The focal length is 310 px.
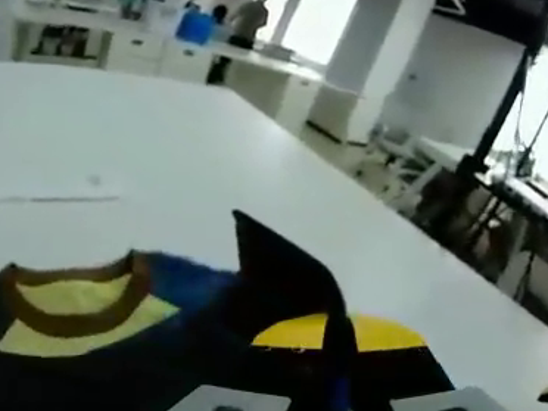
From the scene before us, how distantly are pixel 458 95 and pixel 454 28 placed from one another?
1.06 metres

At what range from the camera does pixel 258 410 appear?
63 millimetres

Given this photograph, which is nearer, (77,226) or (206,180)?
(77,226)

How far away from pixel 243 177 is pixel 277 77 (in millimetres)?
2525

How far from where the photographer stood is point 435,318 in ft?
1.00

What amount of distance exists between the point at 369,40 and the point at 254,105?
182.1 centimetres

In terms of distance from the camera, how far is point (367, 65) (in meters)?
3.50

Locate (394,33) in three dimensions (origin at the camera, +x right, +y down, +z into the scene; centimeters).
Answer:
(142.6, -216.9, 327.7)

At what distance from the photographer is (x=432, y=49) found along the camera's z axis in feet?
12.00

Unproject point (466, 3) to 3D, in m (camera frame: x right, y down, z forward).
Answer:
(2.527, -2.816, 3.044)

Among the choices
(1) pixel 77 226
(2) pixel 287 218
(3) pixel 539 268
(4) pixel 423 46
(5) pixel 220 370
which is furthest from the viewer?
(4) pixel 423 46

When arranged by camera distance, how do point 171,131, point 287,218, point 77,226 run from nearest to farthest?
point 77,226 < point 287,218 < point 171,131

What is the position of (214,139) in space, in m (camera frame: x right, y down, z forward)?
(-0.110, -0.117, 0.550)

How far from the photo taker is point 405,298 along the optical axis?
0.33m

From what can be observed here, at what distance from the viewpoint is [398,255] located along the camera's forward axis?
408mm

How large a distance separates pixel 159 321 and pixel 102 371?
62 millimetres

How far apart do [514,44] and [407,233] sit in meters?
4.30

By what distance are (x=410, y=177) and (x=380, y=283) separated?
221.8 centimetres

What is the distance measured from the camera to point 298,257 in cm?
13.6

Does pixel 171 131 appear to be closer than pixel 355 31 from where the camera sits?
Yes

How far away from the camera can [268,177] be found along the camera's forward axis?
493 millimetres

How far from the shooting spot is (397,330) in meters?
0.10

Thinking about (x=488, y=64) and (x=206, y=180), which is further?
(x=488, y=64)
